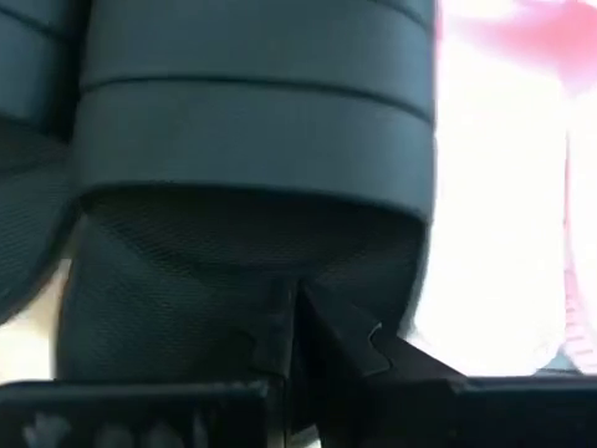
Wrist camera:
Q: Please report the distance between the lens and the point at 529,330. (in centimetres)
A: approx. 14.6 cm
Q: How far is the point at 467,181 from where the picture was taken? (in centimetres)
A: approx. 15.7 cm
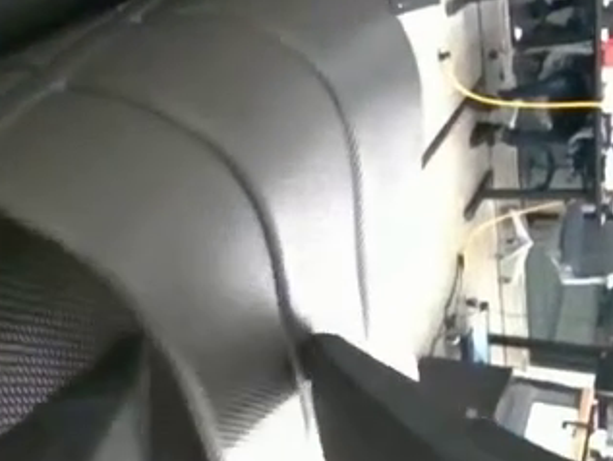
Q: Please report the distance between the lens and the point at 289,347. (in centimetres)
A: approx. 11.0 cm
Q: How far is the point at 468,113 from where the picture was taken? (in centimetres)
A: approx. 414.1 cm
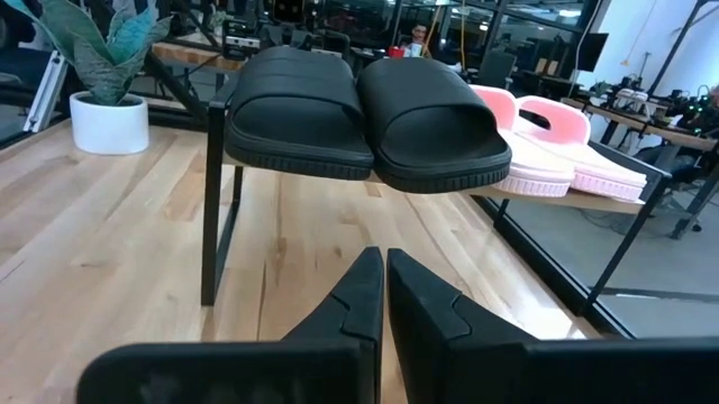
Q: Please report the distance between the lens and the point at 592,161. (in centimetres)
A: approx. 33.4 cm
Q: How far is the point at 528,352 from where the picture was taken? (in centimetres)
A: approx. 3.7 cm
